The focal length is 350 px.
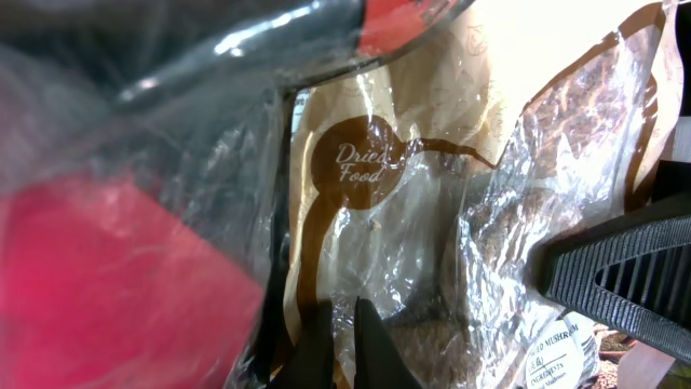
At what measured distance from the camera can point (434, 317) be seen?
10.6 cm

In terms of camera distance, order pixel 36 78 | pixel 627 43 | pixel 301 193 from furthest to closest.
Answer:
1. pixel 627 43
2. pixel 301 193
3. pixel 36 78

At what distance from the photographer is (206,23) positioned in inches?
2.77

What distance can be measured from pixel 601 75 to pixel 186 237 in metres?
0.138

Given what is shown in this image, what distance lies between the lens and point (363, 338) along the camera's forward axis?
7.1 centimetres

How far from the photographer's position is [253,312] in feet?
0.284

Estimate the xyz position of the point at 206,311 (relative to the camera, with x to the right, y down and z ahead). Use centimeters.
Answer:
(-3.2, 2.7, 8.1)

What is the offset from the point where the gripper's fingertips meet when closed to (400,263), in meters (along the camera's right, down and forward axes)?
(0.016, -0.014, 0.006)

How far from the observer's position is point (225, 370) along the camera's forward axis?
87mm

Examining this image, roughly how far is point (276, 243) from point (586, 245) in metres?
0.090

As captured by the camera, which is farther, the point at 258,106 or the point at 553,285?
the point at 553,285

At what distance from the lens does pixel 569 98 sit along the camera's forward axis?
11.4 cm

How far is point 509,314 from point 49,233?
0.116m

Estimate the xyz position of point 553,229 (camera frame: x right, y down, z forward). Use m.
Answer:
(0.065, 0.011, 0.110)

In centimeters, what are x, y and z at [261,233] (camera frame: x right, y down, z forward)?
(-2.0, 0.9, 8.3)

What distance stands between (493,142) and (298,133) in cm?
6.0

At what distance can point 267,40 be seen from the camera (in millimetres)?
75

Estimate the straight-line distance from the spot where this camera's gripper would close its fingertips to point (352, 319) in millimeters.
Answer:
3

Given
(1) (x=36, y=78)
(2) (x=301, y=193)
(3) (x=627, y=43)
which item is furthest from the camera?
(3) (x=627, y=43)

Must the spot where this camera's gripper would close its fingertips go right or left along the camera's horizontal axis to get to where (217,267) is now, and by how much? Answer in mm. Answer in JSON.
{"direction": "left", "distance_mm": 29}

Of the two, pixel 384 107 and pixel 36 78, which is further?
pixel 384 107

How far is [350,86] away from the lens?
0.278 ft

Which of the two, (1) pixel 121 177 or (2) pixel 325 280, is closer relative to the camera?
(1) pixel 121 177

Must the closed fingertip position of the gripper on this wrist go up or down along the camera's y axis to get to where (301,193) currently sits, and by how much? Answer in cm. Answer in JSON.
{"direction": "up", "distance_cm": 3.4}

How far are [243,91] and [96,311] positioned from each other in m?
0.053

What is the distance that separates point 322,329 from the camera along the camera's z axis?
7.7cm
